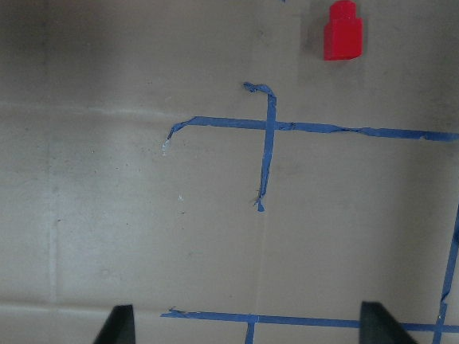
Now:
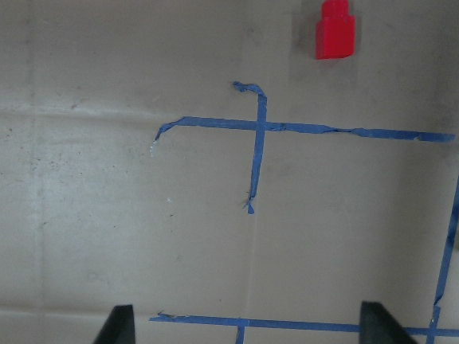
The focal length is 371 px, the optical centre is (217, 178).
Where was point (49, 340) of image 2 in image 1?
[61, 336]
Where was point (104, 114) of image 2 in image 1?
[118, 114]
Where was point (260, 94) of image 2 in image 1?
[269, 94]
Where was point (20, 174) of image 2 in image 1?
[35, 173]
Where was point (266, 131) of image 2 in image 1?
[276, 131]
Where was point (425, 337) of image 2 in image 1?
[432, 333]
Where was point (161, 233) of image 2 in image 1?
[172, 230]
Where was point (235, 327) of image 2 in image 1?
[245, 323]
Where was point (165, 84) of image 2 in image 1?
[177, 85]
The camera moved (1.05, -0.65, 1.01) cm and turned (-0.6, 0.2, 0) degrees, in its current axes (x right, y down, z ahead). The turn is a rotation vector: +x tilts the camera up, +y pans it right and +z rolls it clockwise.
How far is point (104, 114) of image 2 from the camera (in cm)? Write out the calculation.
In image 1: (118, 114)
Lens distortion: small
Without the rotation = (118, 114) rotated by (0.6, -0.2, 0) degrees = (116, 110)
Shift in x = 116 - 104 = 12 px
Pixels from centre = 116 - 217 = -101 px
Depth = (focal length * move right - pixels from centre * move ahead) / shift = (371 * 1.05 - (-101) * 1.01) / 12 = (389.55 - (-102.01)) / 12 = 491.56 / 12 = 41.0 cm
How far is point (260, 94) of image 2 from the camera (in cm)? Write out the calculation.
In image 1: (269, 94)
Lens distortion: small
Without the rotation = (269, 94) rotated by (0.6, -0.2, 0) degrees = (268, 90)
Shift in x = 268 - 260 = 8 px, too small to triangulate
Estimated depth ≈ 41.0 cm
